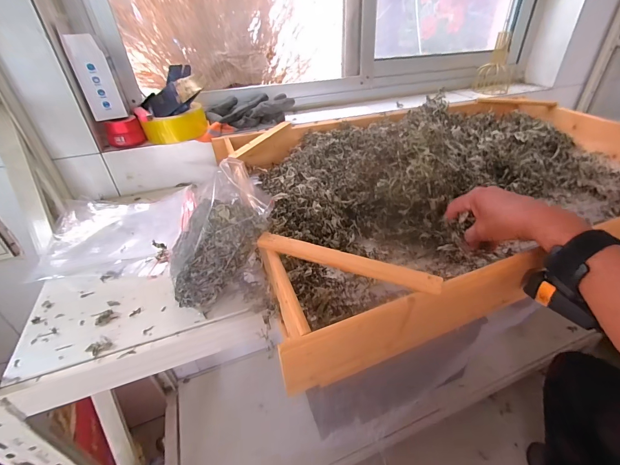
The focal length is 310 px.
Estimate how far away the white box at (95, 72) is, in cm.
55.4
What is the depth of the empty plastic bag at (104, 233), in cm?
52.0
